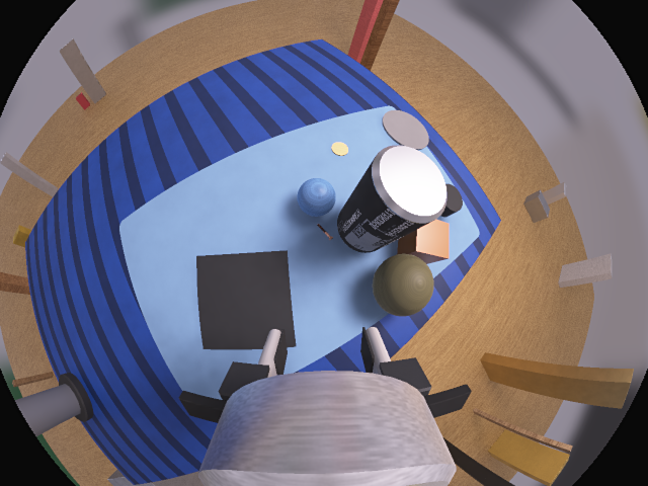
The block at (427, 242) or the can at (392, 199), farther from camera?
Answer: block
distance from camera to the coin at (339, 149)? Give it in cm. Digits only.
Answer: 27.8
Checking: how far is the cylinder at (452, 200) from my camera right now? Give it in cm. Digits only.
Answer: 26.4
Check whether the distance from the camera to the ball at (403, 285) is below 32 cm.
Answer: yes
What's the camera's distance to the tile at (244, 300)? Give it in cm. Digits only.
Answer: 21.5
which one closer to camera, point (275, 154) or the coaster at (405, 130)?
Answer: point (275, 154)
